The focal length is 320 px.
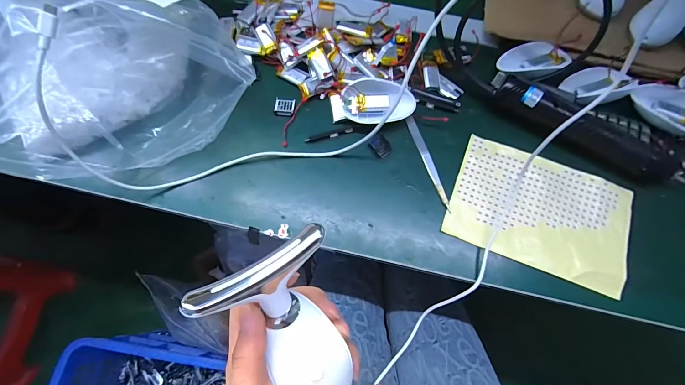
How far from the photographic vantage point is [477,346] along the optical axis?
45.1 centimetres

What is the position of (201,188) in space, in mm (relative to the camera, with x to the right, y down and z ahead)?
(-156, -5, 355)

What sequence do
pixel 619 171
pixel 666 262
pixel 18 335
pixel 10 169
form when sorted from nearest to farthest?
pixel 10 169
pixel 619 171
pixel 666 262
pixel 18 335

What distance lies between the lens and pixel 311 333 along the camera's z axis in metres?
0.212

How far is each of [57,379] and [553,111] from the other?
96.7 cm

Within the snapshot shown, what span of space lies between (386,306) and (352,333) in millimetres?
86

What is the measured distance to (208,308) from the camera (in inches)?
6.82

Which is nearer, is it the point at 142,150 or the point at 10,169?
the point at 10,169

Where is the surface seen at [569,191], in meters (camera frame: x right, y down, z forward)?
(0.252, -0.001, 0.356)

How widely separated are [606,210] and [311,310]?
33.9 centimetres

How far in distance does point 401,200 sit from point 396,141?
71mm

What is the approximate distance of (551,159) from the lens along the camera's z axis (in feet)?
1.187

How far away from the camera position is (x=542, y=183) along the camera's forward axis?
1.170 ft

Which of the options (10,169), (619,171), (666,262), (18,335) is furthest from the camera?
(18,335)

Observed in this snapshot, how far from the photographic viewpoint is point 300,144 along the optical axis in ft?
1.217

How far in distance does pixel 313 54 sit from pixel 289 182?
0.497 ft

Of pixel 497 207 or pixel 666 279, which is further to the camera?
pixel 666 279

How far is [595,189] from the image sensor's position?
0.354m

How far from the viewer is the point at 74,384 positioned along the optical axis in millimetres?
677

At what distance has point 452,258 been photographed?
0.330 m

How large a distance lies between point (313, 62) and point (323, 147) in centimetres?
9.9

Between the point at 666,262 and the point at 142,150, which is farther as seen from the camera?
the point at 666,262

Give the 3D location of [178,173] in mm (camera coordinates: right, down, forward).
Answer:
(-194, -22, 378)
